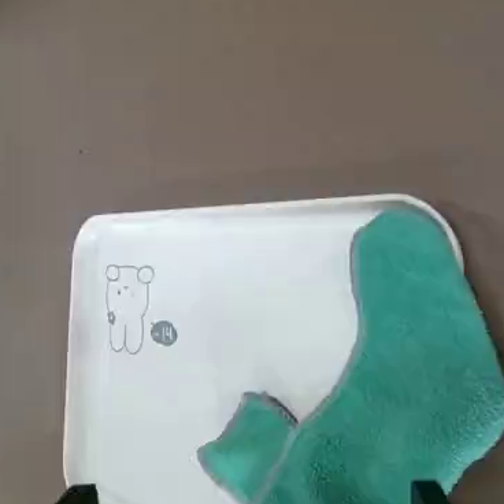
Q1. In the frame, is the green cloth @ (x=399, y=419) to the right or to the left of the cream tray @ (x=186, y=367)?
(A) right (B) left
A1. (A)

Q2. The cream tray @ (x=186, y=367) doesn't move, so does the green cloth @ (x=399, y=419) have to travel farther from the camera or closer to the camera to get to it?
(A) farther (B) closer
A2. (A)

